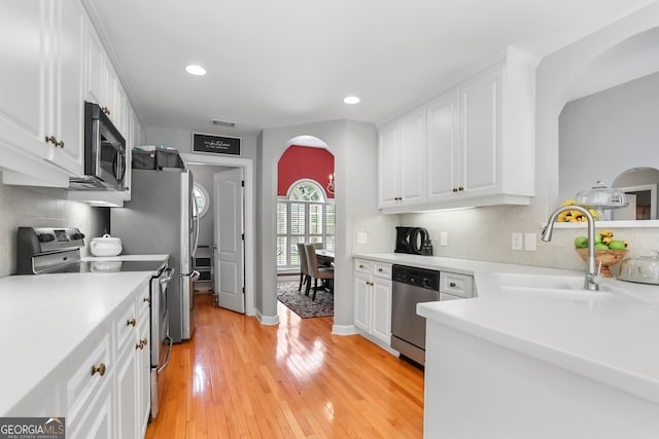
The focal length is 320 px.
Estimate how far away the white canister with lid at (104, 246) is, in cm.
266.4
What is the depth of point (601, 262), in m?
1.769
